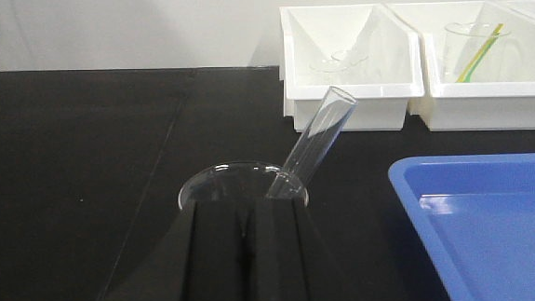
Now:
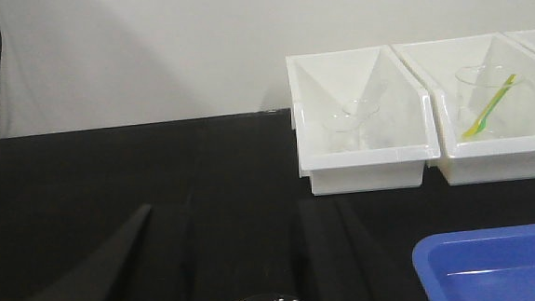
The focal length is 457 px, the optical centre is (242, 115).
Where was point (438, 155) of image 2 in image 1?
[422, 93]
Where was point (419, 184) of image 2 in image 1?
[400, 127]
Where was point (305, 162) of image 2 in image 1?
[291, 92]
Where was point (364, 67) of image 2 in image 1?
[356, 24]
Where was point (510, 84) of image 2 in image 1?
[497, 35]
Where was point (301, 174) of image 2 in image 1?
[286, 114]
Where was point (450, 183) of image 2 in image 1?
[431, 128]
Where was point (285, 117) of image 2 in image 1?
[273, 72]
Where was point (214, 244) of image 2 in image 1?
[193, 163]
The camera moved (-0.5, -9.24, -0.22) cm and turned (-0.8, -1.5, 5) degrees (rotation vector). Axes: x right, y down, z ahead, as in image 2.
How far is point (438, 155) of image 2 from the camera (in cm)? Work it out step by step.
In image 1: (422, 93)
Lens distortion: small
Without the rotation = (422, 93) rotated by (0.8, 1.5, -5) degrees = (433, 70)
Disparity in y = 70 - 155 = -85 px
Pixels from centre = 70 - 115 = -45 px
Depth = (focal length · move down - pixels from centre · move ahead) / disparity = (457 · (-9.24) - (-45) · (-0.22)) / (-85) = (-4222.68 - 9.9) / (-85) = -4232.58 / (-85) = 49.8 cm
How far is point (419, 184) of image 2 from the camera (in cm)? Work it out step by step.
In image 1: (400, 127)
Lens distortion: small
Without the rotation = (400, 127) rotated by (0.8, 1.5, -5) degrees = (414, 106)
Disparity in y = 106 - 184 = -78 px
Pixels from centre = 106 - 115 = -9 px
Depth = (focal length · move down - pixels from centre · move ahead) / disparity = (457 · (-9.24) - (-9) · (-0.22)) / (-78) = (-4222.68 - 1.98) / (-78) = -4224.66 / (-78) = 54.2 cm
